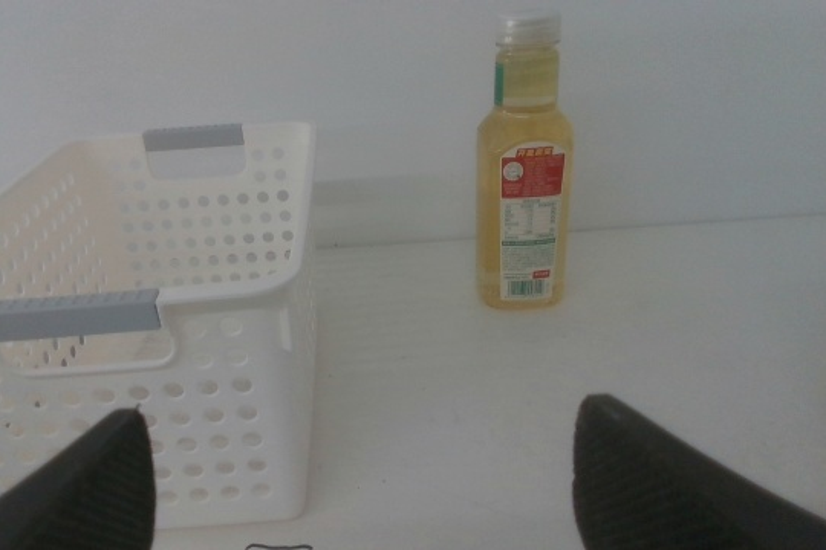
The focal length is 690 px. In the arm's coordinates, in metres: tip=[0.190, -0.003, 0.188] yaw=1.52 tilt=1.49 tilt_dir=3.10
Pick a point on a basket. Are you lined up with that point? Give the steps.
Basket: at (97, 330)
Where the gripper would land if it went straight down: below the image
Offset right in the image ≈ -0.105 m
Offset up in the image ≈ 0.146 m
Image right, in the arm's axes = (cos(yaw), sin(yaw)) = (cos(1.52), sin(1.52)) = (0.051, 0.999)
Image up, in the arm's axes = (-sin(yaw), cos(yaw)) = (-0.999, 0.051)
Move = offset right × image right + offset up × image up = -0.105 × (0.051, 0.999) + 0.146 × (-0.999, 0.051) = (-0.151, -0.097) m
Target = tip + move = (0.190, -0.003) + (-0.151, -0.097) = (0.039, -0.100) m
Length of the move = √((-0.151)² + (-0.097)²) = 0.179 m
Lined up (within 0.02 m)? 0.179 ≥ 0.02, so no
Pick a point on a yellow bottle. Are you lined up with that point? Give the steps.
Yellow bottle: at (523, 168)
Where the gripper would land if it went straight down: below the image
Offset right in the image ≈ 0.110 m
Offset up in the image ≈ 0.335 m
Image right, in the arm's axes = (cos(yaw), sin(yaw)) = (cos(1.52), sin(1.52)) = (0.051, 0.999)
Image up, in the arm's axes = (-sin(yaw), cos(yaw)) = (-0.999, 0.051)
Move = offset right × image right + offset up × image up = 0.110 × (0.051, 0.999) + 0.335 × (-0.999, 0.051) = (-0.329, 0.127) m
Target = tip + move = (0.190, -0.003) + (-0.329, 0.127) = (-0.139, 0.124) m
Length of the move = √((-0.329)² + 0.127²) = 0.353 m
Lined up (within 0.02 m)? 0.353 ≥ 0.02, so no
